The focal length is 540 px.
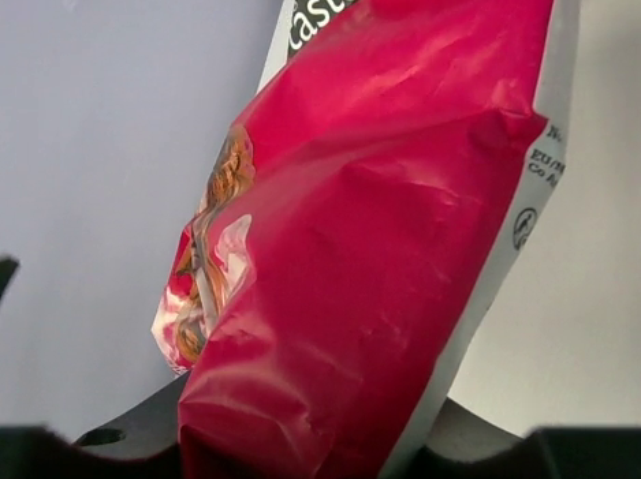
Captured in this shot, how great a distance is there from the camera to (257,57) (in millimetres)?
873

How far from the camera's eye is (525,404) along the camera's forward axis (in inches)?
10.42

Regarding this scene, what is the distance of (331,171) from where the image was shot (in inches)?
2.99

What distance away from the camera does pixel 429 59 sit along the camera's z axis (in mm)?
78

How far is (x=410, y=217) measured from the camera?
0.226ft

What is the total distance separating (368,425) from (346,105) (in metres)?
0.05

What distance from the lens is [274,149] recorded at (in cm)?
10.0

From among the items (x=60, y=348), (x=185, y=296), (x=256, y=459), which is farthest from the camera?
(x=60, y=348)

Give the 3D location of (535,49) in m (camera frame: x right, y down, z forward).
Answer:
(0.027, -0.024, 0.069)

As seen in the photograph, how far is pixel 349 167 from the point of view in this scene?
74 mm

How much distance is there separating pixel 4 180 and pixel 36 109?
0.10 metres

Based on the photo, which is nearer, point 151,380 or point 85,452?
point 85,452

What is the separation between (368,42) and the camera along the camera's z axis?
89 millimetres

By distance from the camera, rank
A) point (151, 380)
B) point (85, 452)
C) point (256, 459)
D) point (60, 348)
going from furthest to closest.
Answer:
point (151, 380)
point (60, 348)
point (256, 459)
point (85, 452)

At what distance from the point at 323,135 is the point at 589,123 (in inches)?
9.84

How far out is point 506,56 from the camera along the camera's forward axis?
2.76 inches

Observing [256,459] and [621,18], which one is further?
[621,18]

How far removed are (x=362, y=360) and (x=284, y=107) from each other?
0.05m

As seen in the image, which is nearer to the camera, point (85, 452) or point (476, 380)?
point (85, 452)

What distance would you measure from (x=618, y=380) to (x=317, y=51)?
0.21 metres

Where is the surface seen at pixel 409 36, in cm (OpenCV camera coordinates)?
(1.3, -3.1, 8.3)

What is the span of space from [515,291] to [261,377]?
0.25m

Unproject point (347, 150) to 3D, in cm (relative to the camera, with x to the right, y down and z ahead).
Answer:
(0.4, -1.3, 8.0)
